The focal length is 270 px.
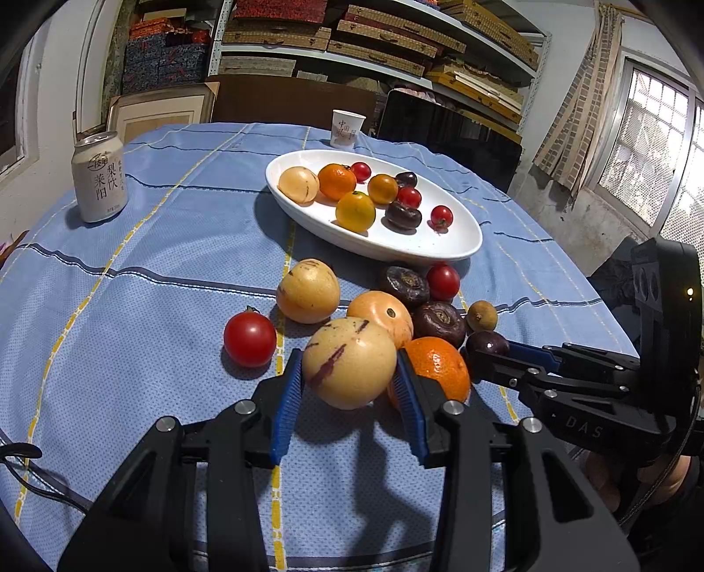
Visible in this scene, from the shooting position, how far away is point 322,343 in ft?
0.348

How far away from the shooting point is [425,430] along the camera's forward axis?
0.226 feet

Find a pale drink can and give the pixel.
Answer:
(100, 176)

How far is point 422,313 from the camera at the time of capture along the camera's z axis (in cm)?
18.5

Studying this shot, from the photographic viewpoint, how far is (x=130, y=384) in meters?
0.108

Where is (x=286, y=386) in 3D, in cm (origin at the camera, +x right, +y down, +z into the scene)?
(-2.2, 3.4, 8.9)

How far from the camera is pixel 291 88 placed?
3.480 feet

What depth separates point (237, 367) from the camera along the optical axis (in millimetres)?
140

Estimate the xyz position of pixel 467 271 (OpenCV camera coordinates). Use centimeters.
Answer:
(12.9, -2.0, 27.3)

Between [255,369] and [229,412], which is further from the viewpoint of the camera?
[255,369]

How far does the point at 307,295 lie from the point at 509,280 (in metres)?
0.258

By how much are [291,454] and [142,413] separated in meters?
0.082

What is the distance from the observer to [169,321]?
14.6 centimetres

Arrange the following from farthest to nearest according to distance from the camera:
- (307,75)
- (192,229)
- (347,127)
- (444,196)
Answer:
(307,75), (347,127), (444,196), (192,229)

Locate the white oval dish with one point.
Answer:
[423,251]

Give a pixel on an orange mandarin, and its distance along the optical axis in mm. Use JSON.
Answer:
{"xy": [440, 368], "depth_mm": 128}

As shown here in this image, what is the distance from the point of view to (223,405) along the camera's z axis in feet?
0.396

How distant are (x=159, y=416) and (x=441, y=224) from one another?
32.8 cm

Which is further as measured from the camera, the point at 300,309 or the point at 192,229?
the point at 192,229

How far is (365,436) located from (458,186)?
568 millimetres

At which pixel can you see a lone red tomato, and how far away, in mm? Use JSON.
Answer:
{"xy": [250, 338], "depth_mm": 129}
